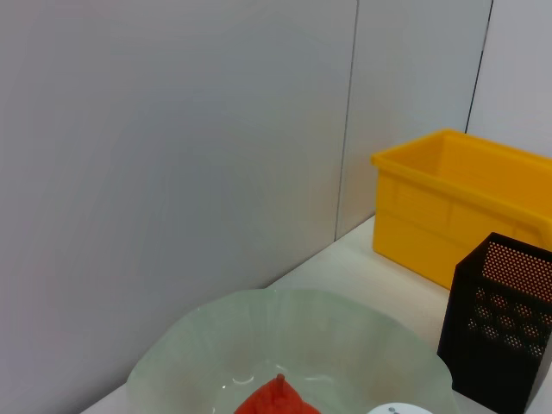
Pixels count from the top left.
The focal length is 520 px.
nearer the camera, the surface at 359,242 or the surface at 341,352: the surface at 341,352
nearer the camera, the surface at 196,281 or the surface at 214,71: the surface at 214,71
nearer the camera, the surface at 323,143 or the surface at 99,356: the surface at 99,356
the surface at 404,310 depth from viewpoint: 51 centimeters
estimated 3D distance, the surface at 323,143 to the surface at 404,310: 18 centimeters
